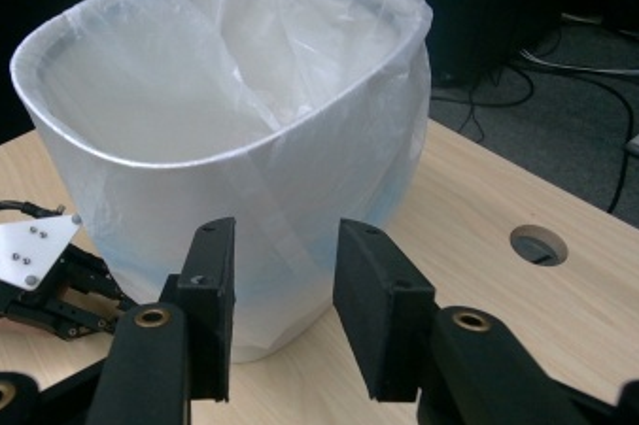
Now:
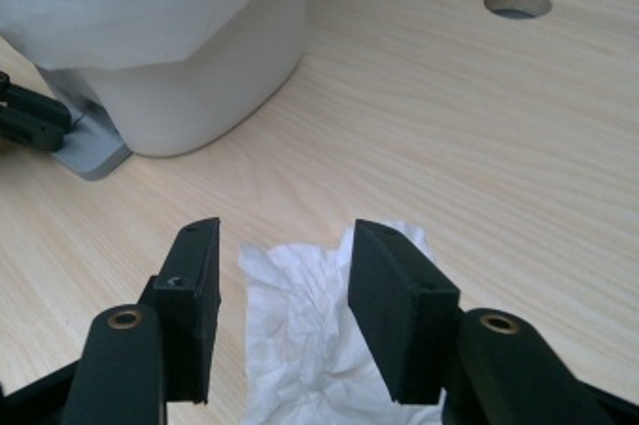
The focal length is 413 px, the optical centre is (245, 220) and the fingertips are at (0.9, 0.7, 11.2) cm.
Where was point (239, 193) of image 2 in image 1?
[289, 412]
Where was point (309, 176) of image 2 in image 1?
[346, 407]
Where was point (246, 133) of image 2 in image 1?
[300, 349]
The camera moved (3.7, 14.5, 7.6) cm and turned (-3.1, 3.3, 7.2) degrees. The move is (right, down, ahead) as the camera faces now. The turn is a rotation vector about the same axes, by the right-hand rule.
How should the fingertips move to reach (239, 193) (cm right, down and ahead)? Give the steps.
Match in image 1: (289, 412)
Lens distortion: small
Without the rotation = (289, 412) rotated by (3.1, -3.3, -7.2) degrees = (286, 379)
Disparity in y = 379 − 193 = 186 px
Pixels from centre = 379 − 220 = 159 px
Depth = (focal length × move down − pixels from centre × move ahead) ÷ disparity = (413 × 14.5 − 159 × 7.6) ÷ 186 = (5988.5 − 1208.4) ÷ 186 = 4780.1 ÷ 186 = 25.7 cm
Right of the camera = (x − centre x) × depth ÷ focal length = (239 − 245) × 25.7 ÷ 413 = -0.4 cm
Down from the camera = (y − centre y) × depth ÷ focal length = (193 − 220) × 25.7 ÷ 413 = -1.7 cm
Offset = (right, down, depth) − fingertips = (-0.4, -1.7, 25.7) − (0.9, 0.7, 11.2) = (-1.3, -2.4, 14.5) cm
Between the fingers? no
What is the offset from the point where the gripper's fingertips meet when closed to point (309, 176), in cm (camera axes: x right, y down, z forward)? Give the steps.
Match in image 1: (346, 407)
Lens distortion: small
Without the rotation = (346, 407) rotated by (3.1, -3.3, -7.2) degrees = (340, 366)
Disparity in y = 366 − 176 = 190 px
Pixels from centre = 366 − 220 = 146 px
Depth = (focal length × move down − pixels from centre × move ahead) ÷ disparity = (413 × 14.5 − 146 × 7.6) ÷ 190 = (5988.5 − 1109.6) ÷ 190 = 4878.9 ÷ 190 = 25.7 cm
Right of the camera = (x − centre x) × depth ÷ focal length = (309 − 245) × 25.7 ÷ 413 = 4.0 cm
Down from the camera = (y − centre y) × depth ÷ focal length = (176 − 220) × 25.7 ÷ 413 = -2.7 cm
Offset = (right, down, depth) − fingertips = (4.0, -2.7, 25.7) − (0.9, 0.7, 11.2) = (3.1, -3.4, 14.5) cm
Between the fingers? no
